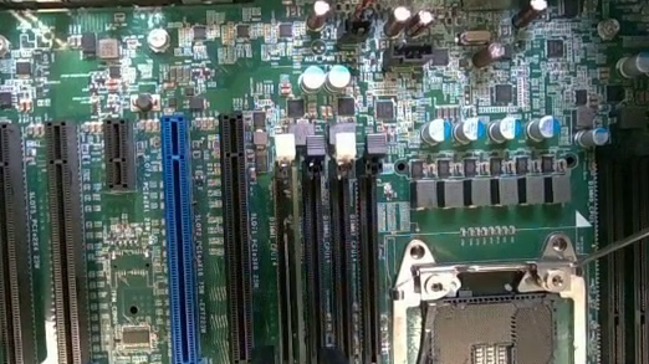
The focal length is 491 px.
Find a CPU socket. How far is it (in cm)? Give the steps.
Position in the image: (492, 351)
Endpoints: (393, 348), (589, 340)
Size in pixels = sqrt((589 - 393)^2 + (348 - 340)^2) = 196 px
Actual size ≈ 7.9 cm
Distance = focal length * actual size / size in pixels = 491 * 7.9 / 196 = 19.8 cm
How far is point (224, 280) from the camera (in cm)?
18.7
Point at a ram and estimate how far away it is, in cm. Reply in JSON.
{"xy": [290, 284], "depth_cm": 18.5}
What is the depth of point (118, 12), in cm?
18.1
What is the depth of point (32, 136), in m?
0.181
